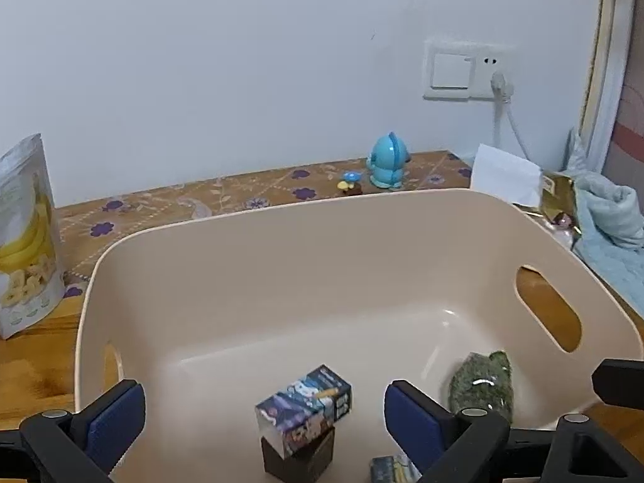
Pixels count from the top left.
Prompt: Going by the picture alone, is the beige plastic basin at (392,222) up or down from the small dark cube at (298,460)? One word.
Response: Up.

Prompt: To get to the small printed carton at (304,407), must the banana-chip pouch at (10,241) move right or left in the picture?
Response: Right.

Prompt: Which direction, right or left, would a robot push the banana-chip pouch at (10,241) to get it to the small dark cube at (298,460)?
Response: Right.

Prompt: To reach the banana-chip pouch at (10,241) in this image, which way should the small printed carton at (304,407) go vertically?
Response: Up.

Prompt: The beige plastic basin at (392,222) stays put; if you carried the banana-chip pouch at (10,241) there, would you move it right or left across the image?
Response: Right.

